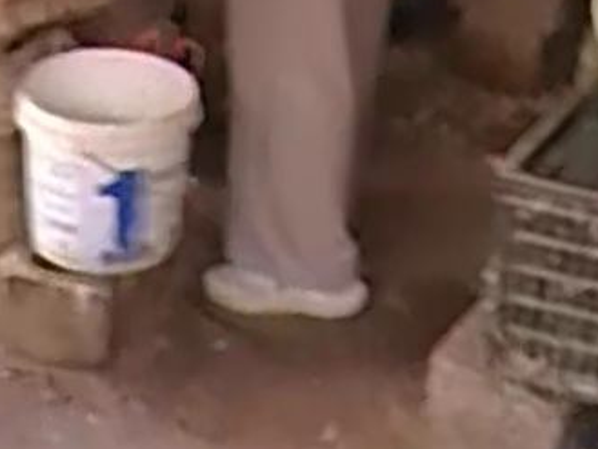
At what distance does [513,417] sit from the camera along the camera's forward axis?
6.067 feet

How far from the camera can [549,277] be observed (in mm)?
1703

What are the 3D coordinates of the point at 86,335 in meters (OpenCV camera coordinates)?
(-0.322, 0.168, 2.038)

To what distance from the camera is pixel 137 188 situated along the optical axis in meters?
1.90

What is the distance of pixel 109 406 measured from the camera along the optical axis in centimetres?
199.3

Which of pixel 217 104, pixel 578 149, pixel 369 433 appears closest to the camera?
pixel 578 149

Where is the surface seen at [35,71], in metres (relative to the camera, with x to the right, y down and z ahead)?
(-0.398, -0.231, 2.018)

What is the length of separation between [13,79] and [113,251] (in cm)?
30.4

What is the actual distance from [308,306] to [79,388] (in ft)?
1.36

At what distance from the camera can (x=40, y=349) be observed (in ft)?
6.79

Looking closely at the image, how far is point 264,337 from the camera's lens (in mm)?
2158

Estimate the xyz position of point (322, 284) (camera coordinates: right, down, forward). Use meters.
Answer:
(0.039, 0.099, 2.260)

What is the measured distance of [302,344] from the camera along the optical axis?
7.044 feet

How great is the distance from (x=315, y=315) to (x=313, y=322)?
17 mm

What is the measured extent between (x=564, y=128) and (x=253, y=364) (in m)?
0.63

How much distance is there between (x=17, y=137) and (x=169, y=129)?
9.98 inches

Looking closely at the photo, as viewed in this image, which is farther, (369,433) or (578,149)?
(369,433)

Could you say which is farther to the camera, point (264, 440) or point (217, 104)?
point (217, 104)

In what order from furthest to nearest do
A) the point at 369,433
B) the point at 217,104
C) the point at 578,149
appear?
the point at 217,104 → the point at 369,433 → the point at 578,149

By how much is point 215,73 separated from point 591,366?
0.93 metres

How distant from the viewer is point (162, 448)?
1960 millimetres

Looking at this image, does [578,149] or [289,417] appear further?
[289,417]

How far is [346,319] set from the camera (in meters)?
2.19
